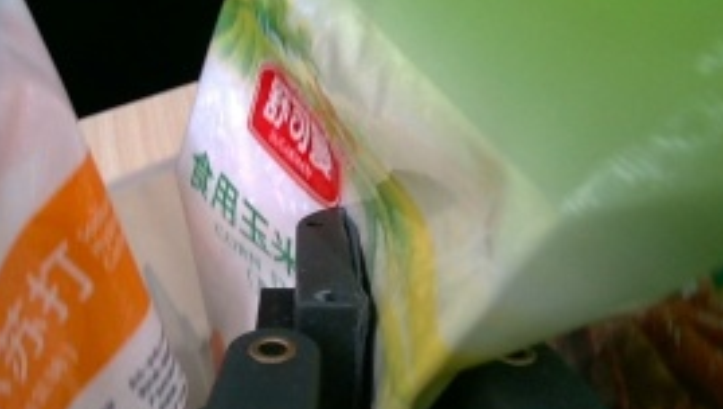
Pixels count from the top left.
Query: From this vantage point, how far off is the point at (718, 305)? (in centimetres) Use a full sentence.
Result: The distance from the camera to the point at (718, 305) comes out to 12.8cm.
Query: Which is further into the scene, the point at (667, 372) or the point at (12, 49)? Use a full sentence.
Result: Comparing the point at (12, 49) and the point at (667, 372), the more distant object is the point at (667, 372).
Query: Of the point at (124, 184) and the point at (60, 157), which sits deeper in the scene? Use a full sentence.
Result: Of the pair the point at (124, 184) and the point at (60, 157), the one farther out is the point at (124, 184).
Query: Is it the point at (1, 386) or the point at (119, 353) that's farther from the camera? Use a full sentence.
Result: From the camera's viewpoint, the farther of the point at (1, 386) and the point at (119, 353) is the point at (119, 353).
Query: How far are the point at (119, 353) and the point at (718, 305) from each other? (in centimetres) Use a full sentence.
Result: The actual distance between the point at (119, 353) and the point at (718, 305) is close to 13.0cm.
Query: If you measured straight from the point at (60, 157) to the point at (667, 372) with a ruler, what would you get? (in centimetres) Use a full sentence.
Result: Measured in 3D, the distance from the point at (60, 157) to the point at (667, 372) is 14.1cm.
